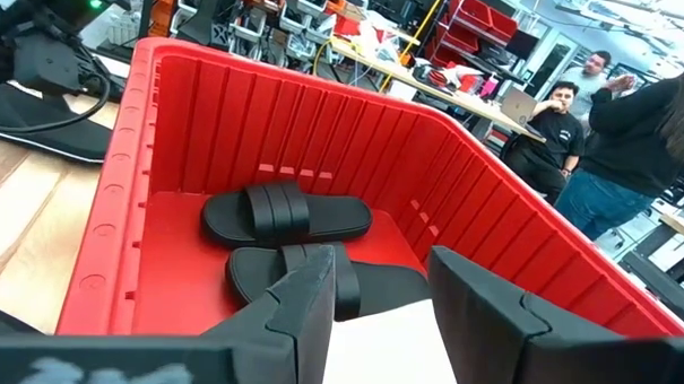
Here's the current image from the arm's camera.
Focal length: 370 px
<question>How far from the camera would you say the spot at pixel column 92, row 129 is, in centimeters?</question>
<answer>53.7</answer>
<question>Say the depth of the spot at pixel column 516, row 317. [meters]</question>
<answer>0.063</answer>
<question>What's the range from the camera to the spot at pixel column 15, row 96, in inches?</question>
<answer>20.0</answer>
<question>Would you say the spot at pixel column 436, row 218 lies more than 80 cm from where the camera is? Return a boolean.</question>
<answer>false</answer>
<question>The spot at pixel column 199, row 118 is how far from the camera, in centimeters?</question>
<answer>47.8</answer>
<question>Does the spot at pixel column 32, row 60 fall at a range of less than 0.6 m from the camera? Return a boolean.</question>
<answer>true</answer>
